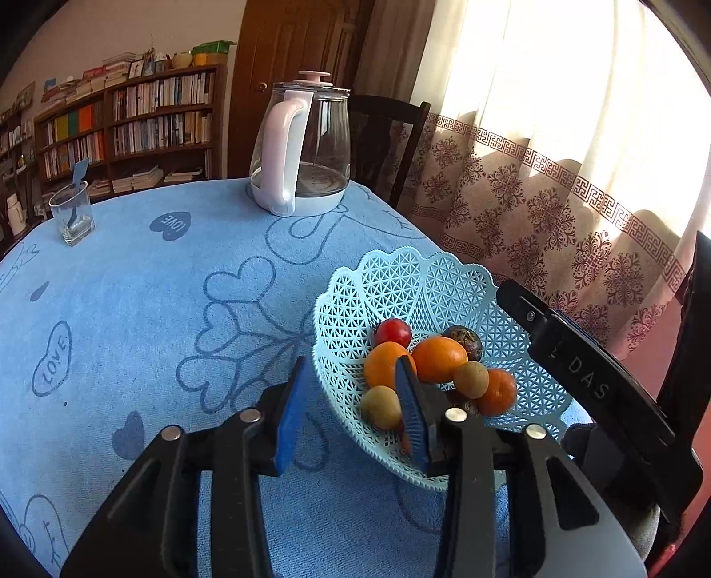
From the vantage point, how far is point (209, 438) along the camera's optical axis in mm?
66

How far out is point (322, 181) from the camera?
1.171ft

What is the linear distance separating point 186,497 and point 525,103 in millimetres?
968

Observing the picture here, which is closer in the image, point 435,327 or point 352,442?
point 352,442

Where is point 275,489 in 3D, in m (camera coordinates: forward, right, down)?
(0.130, -0.047, 0.119)

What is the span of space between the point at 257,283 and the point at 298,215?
15.7 cm

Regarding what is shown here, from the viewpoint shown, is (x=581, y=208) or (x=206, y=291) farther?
(x=581, y=208)

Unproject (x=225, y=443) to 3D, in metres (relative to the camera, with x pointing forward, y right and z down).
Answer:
(0.061, -0.035, 0.041)

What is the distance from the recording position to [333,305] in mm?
201

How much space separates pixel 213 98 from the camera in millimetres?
1190

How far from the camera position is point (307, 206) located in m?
0.365

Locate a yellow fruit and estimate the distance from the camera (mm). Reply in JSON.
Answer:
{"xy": [380, 407], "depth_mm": 154}

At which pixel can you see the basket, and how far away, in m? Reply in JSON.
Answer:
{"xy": [426, 285], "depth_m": 0.263}

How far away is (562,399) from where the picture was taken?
156 millimetres

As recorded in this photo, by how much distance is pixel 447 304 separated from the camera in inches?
10.33

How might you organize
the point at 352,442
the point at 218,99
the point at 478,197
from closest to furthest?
1. the point at 352,442
2. the point at 478,197
3. the point at 218,99

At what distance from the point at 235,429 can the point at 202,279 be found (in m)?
0.216

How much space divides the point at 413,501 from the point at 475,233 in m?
0.887

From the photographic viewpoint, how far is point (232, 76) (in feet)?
4.029
